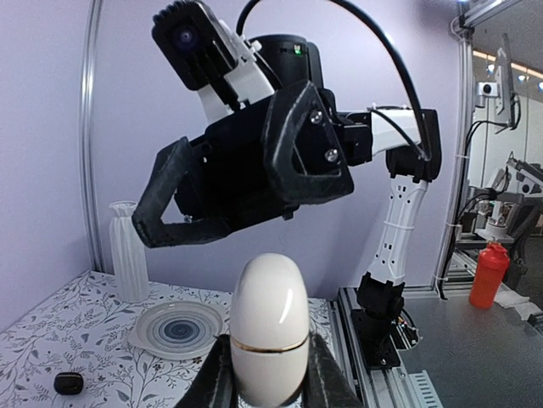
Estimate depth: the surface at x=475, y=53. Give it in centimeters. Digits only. 54.9
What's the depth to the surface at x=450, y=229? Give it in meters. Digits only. 0.668
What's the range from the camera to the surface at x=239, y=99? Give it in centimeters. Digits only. 17.5
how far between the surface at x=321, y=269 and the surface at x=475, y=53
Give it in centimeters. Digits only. 71.2
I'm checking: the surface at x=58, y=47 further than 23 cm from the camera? yes
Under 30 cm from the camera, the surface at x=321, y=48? no
